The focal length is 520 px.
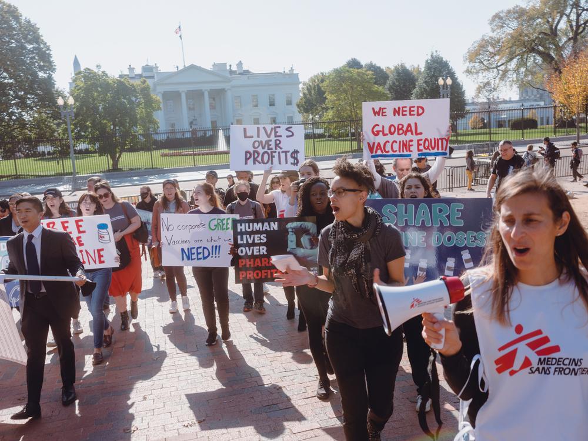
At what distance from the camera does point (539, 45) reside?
4500cm

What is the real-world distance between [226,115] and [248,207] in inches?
2850

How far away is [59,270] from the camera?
493 centimetres

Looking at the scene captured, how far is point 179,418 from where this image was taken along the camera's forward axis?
177 inches

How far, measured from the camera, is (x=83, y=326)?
7.38 meters

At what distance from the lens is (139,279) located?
23.2 feet

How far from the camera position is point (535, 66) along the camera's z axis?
1828 inches

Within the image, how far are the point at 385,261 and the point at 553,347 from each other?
58.3 inches

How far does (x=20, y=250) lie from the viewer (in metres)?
4.79

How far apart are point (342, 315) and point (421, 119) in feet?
13.4

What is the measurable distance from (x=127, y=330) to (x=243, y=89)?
74.8 meters

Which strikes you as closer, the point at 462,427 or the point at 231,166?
the point at 462,427

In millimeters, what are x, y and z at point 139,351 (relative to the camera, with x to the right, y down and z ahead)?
(-1847, 1560, 6230)

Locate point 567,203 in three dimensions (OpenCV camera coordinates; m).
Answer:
(1.06, -0.07, 2.02)

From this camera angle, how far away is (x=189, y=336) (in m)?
6.70

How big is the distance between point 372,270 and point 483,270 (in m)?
1.16

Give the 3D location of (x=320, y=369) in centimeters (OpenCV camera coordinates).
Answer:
(24, 135, 472)

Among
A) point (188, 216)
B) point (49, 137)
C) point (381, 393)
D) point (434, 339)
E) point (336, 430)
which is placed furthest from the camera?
point (49, 137)

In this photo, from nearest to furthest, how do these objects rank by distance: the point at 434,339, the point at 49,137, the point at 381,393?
the point at 434,339, the point at 381,393, the point at 49,137

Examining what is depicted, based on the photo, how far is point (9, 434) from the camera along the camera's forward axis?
442 centimetres

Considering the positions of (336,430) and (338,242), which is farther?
(336,430)

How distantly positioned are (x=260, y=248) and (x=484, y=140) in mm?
39108

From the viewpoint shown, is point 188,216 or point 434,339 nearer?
point 434,339
